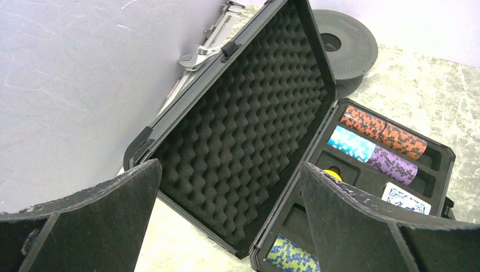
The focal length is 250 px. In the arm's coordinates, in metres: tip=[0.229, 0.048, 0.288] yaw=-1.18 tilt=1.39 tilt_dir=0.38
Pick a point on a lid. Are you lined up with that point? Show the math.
Lid: at (227, 140)
Spot straight below the gripper: (228, 222)
Error right in the image ≈ -0.005 m
Error up in the image ≈ 0.090 m
Image right, in the arm's axes = (cos(yaw), sin(yaw)) = (cos(-1.18), sin(-1.18)) = (0.381, -0.925)
Image up, in the arm's axes = (-sin(yaw), cos(yaw)) = (0.925, 0.381)
Move = error right × image right + error up × image up = -0.005 × (0.381, -0.925) + 0.090 × (0.925, 0.381) = (0.081, 0.039) m
New position = tip + move = (0.229, 0.048) + (0.081, 0.039) = (0.310, 0.087) m
Length of the move = √(0.081² + 0.039²) = 0.090 m
Lined up (within 0.02 m)? 0.090 ≥ 0.02, so no
